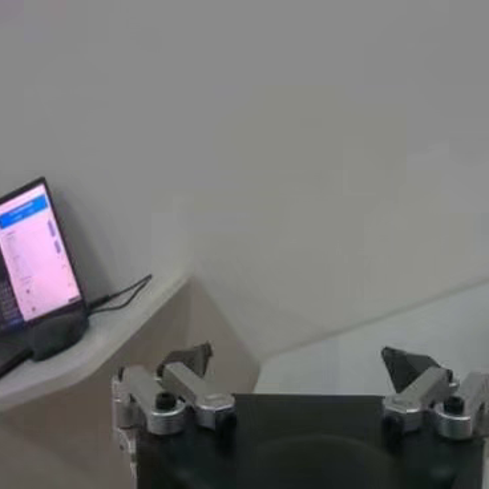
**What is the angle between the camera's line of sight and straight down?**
81°

